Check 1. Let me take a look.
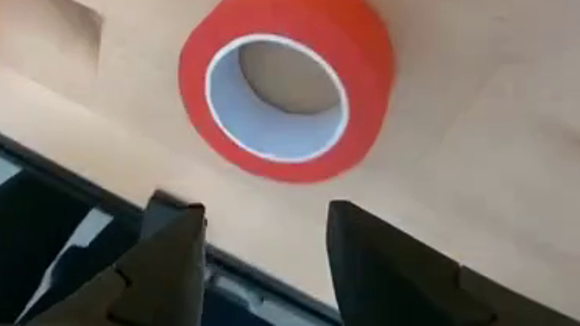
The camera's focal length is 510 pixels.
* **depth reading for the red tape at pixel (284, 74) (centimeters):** 17
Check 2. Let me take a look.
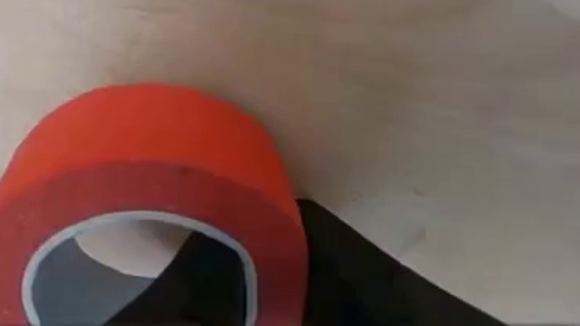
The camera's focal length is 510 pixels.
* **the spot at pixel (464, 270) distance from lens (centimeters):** 11
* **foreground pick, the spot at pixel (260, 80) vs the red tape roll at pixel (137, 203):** red tape roll at pixel (137, 203)
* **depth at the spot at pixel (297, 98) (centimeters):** 10
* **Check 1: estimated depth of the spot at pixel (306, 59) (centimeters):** 16
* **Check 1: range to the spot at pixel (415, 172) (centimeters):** 18
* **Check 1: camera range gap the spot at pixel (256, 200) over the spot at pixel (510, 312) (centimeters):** 15
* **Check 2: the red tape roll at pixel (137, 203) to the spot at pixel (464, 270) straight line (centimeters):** 7
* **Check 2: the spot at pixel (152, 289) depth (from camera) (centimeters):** 7
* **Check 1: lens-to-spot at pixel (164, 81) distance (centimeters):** 19
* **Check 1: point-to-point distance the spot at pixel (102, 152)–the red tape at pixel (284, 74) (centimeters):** 10
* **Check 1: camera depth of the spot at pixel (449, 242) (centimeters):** 20
